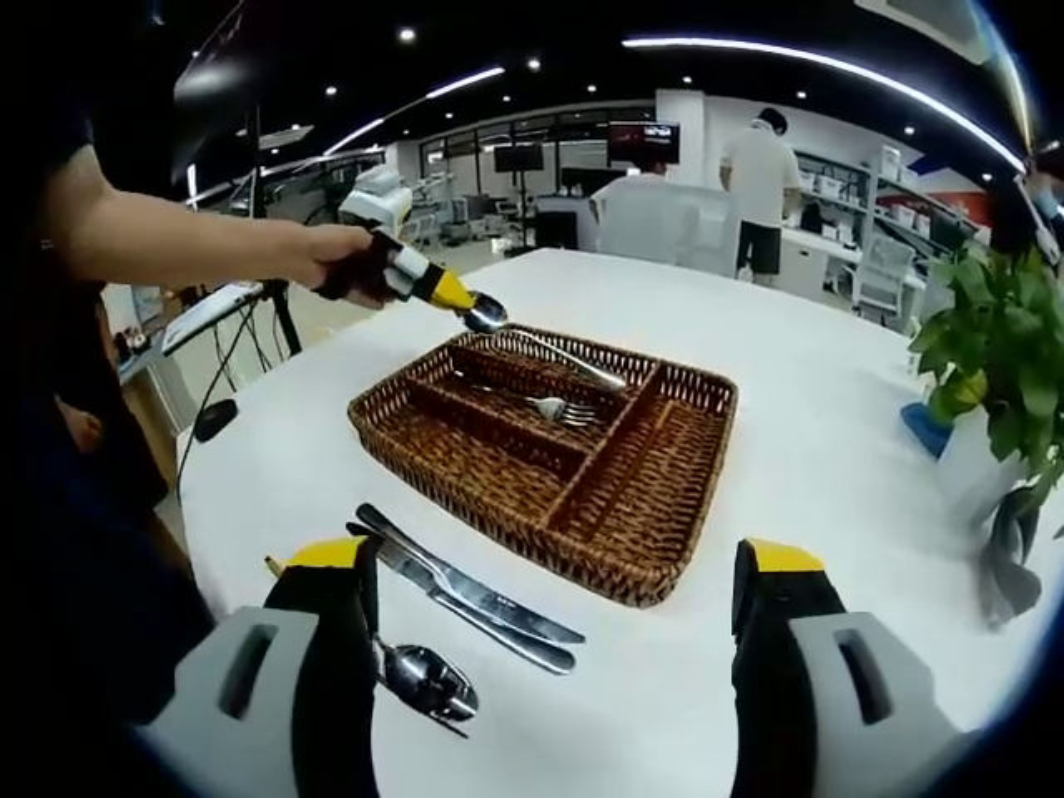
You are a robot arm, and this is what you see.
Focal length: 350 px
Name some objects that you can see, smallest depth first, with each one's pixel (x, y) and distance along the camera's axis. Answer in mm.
- silver table knife: [557, 660], 176 mm
- silver table knife: [476, 596], 218 mm
- brown wicker basket: [617, 507], 277 mm
- silver fork: [559, 409], 373 mm
- white office chair: [680, 225], 934 mm
- black monitor: [635, 142], 2302 mm
- black monitor: [507, 158], 3392 mm
- white office chair: [423, 230], 3787 mm

